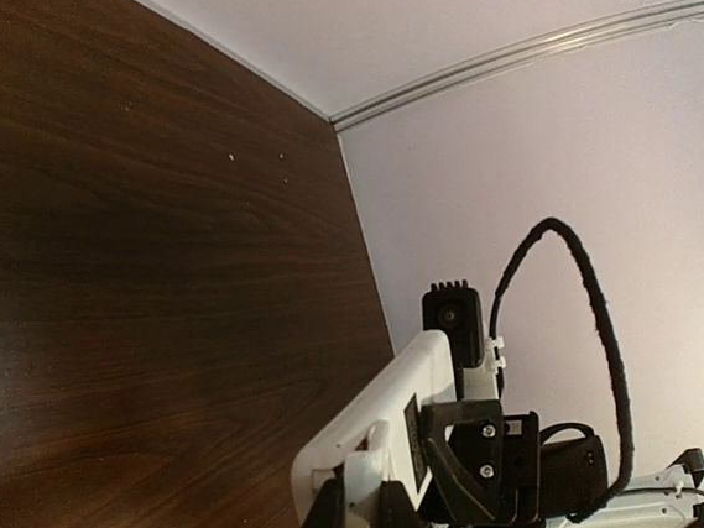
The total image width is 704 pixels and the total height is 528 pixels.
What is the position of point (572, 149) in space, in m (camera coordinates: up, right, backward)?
(0.203, 0.380, -0.637)

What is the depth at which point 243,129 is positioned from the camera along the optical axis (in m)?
0.47

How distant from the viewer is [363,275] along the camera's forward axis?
0.66m

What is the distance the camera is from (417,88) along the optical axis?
28.74 inches

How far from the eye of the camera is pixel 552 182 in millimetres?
650

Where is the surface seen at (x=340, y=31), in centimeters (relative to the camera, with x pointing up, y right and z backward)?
(34.0, -1.7, -54.7)

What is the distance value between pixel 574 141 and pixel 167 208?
2.118ft

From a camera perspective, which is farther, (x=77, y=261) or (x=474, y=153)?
(x=474, y=153)

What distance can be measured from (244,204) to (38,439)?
0.31m

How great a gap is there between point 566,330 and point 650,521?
15.75 inches

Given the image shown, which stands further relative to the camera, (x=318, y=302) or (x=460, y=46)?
(x=460, y=46)

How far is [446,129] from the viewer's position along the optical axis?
2.392ft

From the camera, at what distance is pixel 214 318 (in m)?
0.34

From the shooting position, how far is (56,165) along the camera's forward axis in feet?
0.76

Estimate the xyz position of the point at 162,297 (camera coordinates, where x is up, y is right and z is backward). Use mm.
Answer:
(-24, -144, -294)

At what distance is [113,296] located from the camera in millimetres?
254

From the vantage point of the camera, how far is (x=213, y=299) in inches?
13.59

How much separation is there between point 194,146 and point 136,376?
0.23 meters

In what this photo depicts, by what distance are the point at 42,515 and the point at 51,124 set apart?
252 millimetres

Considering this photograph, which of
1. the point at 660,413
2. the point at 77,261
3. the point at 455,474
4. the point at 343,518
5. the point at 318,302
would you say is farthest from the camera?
the point at 660,413

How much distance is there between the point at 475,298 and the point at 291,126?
1.437 feet

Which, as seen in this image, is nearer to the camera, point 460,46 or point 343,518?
point 343,518

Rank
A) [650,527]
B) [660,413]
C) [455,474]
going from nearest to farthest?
[455,474]
[650,527]
[660,413]
